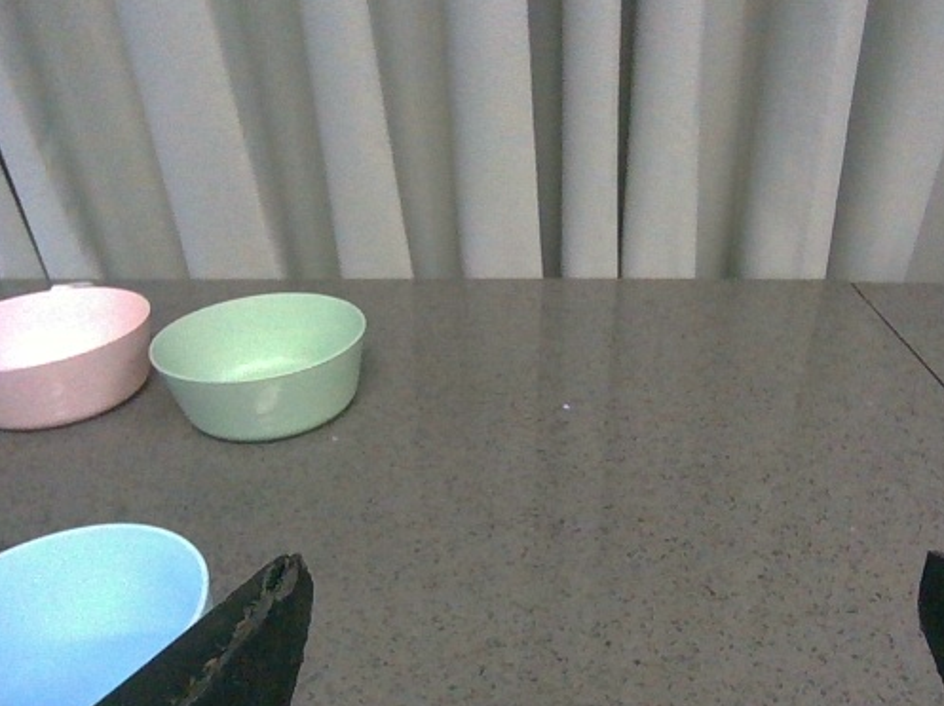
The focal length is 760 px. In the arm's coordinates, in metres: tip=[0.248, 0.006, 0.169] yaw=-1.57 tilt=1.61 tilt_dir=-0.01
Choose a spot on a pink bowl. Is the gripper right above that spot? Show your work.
Pink bowl: at (73, 357)
Where the gripper would land: below the picture
Offset right in the picture ~ -0.261 m
Offset up in the picture ~ 0.294 m
Picture right, in the arm's axes = (cos(yaw), sin(yaw)) = (cos(-1.57), sin(-1.57)) = (0.001, -1.000)
Picture up, in the arm's axes = (-sin(yaw), cos(yaw)) = (1.000, 0.001)
Move = offset right * picture right + offset up * picture up = -0.261 * (0.001, -1.000) + 0.294 * (1.000, 0.001) = (0.294, 0.261) m
Target = tip + move = (0.248, 0.006) + (0.294, 0.261) = (0.542, 0.267) m
Length of the move = sqrt(0.294**2 + 0.261**2) = 0.393 m
Lined up (within 0.02 m)? 0.393 >= 0.02, so no
